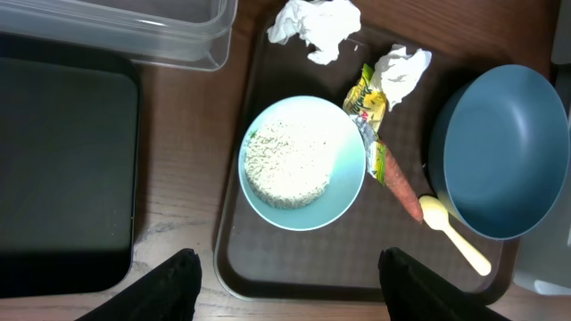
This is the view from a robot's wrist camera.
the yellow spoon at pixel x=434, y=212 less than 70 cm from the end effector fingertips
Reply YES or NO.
YES
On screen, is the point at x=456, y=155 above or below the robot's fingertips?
above
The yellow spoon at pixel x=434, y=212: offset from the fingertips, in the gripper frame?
right by 17.7 cm; down by 13.5 cm; forward by 21.3 cm
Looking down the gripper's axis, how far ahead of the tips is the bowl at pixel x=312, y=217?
15.6 cm
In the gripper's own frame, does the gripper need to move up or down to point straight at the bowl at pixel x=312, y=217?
down
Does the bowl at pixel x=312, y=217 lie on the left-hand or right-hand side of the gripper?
right
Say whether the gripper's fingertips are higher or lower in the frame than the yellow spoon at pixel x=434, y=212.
lower
